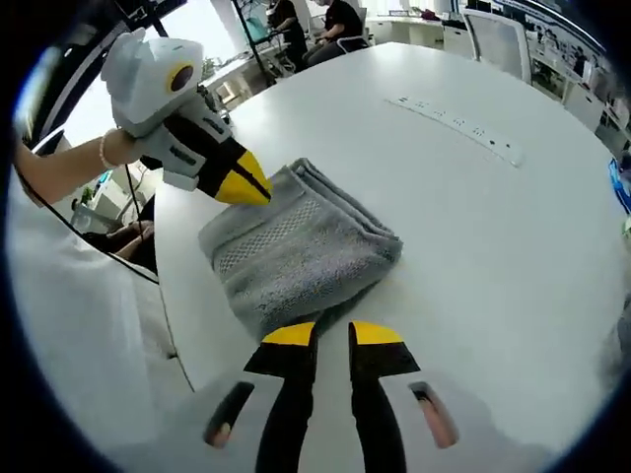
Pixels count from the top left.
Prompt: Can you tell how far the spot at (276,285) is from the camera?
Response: 6.3 inches.

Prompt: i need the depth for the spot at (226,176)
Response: 6.1 inches.

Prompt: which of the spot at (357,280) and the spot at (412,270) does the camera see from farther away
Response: The spot at (412,270).

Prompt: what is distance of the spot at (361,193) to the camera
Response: 10.0 inches.

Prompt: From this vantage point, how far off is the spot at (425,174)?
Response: 9.6 inches.

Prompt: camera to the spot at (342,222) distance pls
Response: 7.6 inches.

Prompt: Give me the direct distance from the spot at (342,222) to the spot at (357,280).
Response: 2.3 inches.

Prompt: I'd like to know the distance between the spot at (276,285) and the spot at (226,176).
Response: 3.9 inches.

